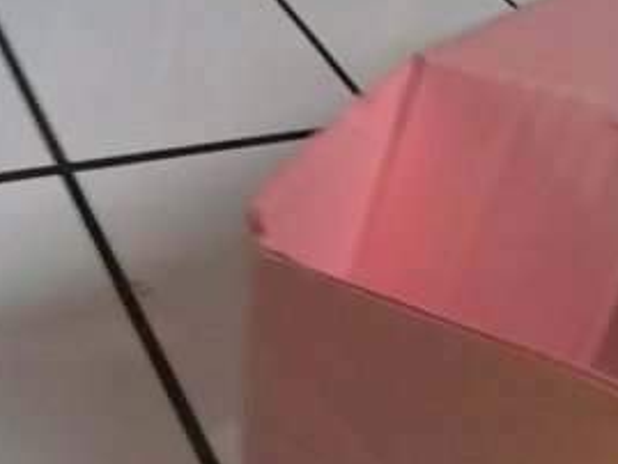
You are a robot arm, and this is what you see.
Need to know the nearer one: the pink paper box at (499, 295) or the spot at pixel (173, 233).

the pink paper box at (499, 295)

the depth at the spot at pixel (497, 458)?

3.4 inches

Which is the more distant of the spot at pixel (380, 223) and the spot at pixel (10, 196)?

the spot at pixel (10, 196)

